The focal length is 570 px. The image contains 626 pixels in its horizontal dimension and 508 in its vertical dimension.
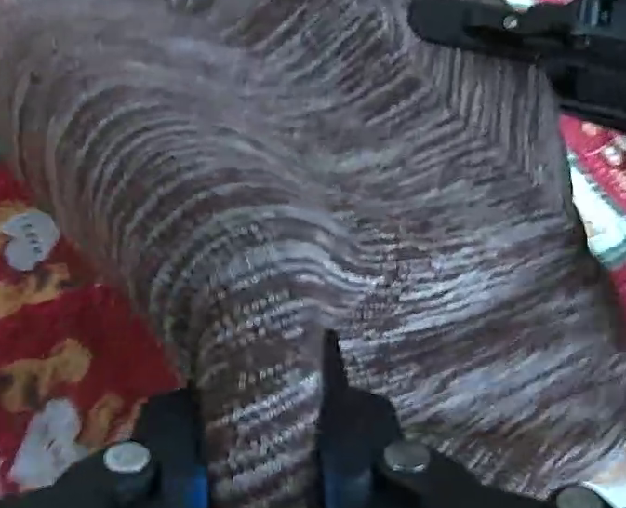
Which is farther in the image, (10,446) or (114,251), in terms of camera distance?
(10,446)

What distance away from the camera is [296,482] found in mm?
90

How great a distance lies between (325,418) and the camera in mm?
92

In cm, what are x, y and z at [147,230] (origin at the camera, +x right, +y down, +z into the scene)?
(-3.5, -0.5, 11.6)

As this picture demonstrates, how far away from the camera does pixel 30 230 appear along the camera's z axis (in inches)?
7.51

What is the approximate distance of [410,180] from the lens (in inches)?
6.79

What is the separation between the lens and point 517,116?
20.0 cm

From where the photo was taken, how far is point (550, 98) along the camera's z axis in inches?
8.09

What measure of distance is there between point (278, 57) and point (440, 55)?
0.061m

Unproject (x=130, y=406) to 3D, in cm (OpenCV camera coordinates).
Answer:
(-5.5, 4.8, 16.6)

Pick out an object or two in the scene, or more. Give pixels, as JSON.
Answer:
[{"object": "brown knit", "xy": [283, 164]}]

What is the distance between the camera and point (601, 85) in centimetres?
20.8

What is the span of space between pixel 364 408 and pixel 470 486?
25 mm

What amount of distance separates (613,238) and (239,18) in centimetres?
23.5

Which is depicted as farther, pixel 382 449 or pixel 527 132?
pixel 527 132

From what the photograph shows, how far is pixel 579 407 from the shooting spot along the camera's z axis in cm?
17.3

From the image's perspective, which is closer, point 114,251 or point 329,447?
point 329,447

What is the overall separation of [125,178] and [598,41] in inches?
5.71
